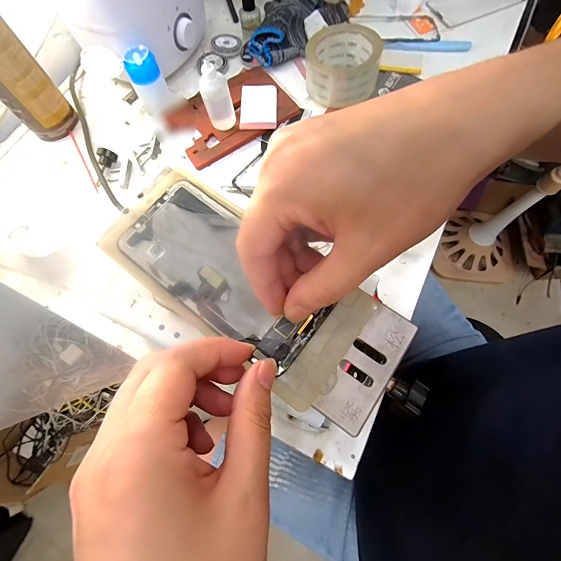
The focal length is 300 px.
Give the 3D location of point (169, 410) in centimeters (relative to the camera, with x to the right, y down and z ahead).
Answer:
(-4.2, 4.9, 11.2)

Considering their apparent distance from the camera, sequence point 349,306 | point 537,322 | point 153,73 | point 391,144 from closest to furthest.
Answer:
point 391,144 → point 349,306 → point 153,73 → point 537,322

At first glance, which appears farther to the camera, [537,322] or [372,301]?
[537,322]

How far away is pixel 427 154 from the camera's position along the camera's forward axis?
0.10 metres

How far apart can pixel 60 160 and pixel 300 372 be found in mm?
443

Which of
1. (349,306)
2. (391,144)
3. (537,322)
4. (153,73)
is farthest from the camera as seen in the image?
(537,322)

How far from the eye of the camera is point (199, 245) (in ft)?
0.63

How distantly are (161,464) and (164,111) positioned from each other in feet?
1.47

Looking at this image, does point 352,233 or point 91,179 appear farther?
point 91,179

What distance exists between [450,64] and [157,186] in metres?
0.49

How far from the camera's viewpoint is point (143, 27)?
37.1cm

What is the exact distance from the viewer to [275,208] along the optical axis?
12.0cm

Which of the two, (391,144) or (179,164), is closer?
(391,144)

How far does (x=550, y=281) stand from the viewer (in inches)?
40.90

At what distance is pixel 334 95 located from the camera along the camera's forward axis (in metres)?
0.40

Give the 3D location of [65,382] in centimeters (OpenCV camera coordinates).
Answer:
(-52.8, 25.0, 72.7)

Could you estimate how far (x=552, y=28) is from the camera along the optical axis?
0.51m

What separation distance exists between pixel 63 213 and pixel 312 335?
371 millimetres

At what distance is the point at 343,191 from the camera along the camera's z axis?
0.11 metres

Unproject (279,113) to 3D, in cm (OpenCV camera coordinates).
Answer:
(-0.1, -23.5, 41.6)

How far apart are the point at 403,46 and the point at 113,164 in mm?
460

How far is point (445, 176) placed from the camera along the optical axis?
106mm

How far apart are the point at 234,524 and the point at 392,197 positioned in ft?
0.43
